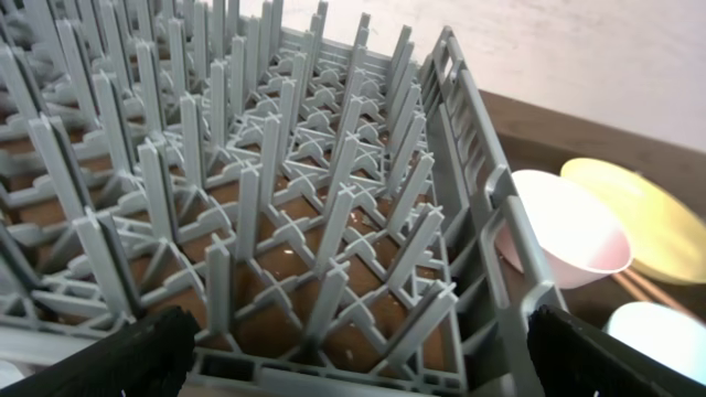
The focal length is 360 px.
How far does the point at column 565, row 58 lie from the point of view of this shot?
55.3 centimetres.
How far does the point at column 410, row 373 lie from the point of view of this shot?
21.2 centimetres.
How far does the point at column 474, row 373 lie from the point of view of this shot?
22.0 centimetres.
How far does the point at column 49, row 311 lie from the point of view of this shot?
18.9 centimetres.
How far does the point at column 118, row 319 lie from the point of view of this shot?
18.9 centimetres.
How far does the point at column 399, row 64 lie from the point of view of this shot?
43.2 centimetres.
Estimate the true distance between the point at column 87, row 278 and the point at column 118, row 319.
3.6 centimetres.
